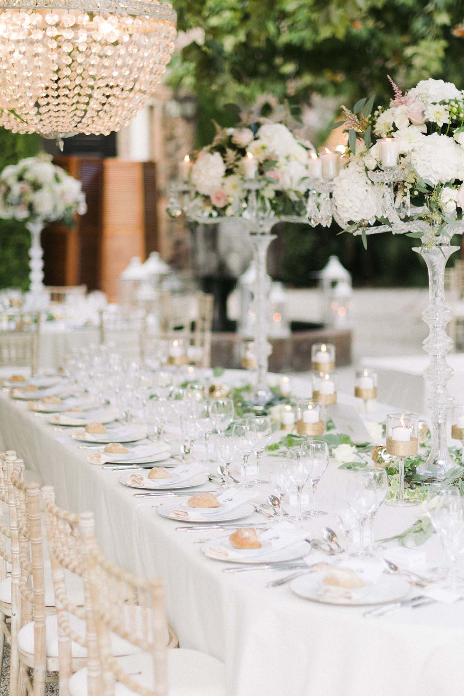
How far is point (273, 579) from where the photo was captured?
1.90 metres

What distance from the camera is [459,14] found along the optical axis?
571 cm

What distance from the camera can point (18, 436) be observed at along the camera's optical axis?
3938 millimetres

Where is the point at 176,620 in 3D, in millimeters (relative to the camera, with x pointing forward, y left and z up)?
(2160, 138, -682)

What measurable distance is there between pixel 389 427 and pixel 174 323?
501cm

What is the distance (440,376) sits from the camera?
2650mm

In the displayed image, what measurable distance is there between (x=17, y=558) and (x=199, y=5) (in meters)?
3.56

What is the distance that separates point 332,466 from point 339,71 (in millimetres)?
4696

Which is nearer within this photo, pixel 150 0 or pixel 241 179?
pixel 150 0

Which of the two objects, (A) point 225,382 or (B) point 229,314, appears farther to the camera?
(B) point 229,314

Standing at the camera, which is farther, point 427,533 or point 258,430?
point 258,430

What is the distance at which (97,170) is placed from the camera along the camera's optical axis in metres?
11.4

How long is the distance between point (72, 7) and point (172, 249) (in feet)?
29.9

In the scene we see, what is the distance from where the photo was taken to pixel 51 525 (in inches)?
80.4

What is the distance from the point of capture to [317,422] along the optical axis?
10.3 feet

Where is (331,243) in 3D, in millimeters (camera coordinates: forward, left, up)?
(21125, -2440, 2554)

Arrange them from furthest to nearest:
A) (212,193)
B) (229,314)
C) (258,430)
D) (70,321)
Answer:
(229,314)
(70,321)
(212,193)
(258,430)

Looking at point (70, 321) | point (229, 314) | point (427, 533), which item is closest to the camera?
point (427, 533)

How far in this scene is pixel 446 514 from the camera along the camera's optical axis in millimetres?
1887

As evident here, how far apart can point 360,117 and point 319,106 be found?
13590 millimetres

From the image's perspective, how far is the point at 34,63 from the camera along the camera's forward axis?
126 inches

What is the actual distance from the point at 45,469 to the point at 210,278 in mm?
6482

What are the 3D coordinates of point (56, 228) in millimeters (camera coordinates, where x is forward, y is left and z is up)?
(11148, 2273, 1543)
